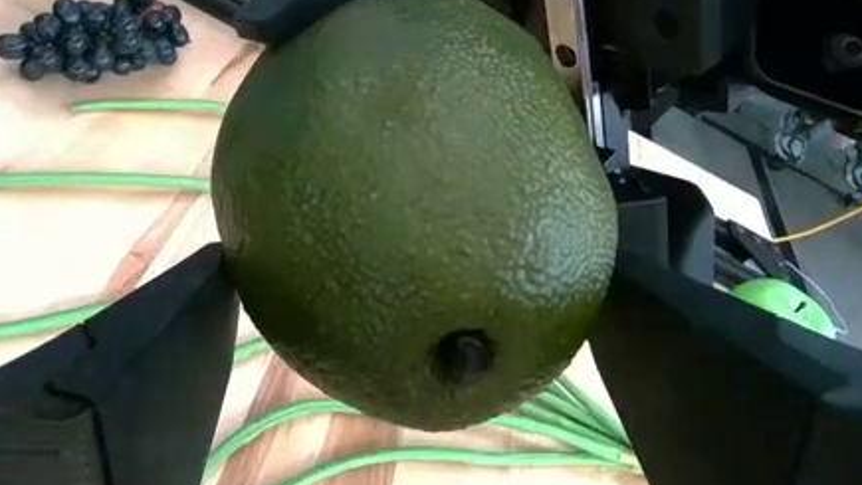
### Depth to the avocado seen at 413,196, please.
76 millimetres

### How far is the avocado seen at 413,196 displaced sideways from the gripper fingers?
4 millimetres left

